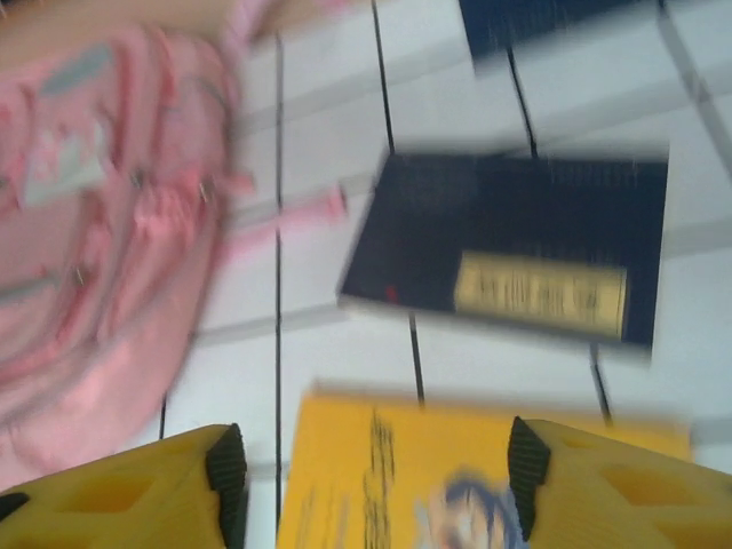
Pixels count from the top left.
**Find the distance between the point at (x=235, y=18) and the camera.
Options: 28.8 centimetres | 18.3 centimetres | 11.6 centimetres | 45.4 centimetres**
45.4 centimetres

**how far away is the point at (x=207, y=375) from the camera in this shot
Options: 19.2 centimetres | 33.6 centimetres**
33.6 centimetres

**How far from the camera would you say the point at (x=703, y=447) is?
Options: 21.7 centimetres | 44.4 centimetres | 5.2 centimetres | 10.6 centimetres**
21.7 centimetres

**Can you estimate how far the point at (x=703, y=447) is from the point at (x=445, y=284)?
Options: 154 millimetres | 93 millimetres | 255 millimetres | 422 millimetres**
154 millimetres

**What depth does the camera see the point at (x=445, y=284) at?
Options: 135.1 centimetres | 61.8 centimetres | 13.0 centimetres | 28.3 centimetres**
28.3 centimetres

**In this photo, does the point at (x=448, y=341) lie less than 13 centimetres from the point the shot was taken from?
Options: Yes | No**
No

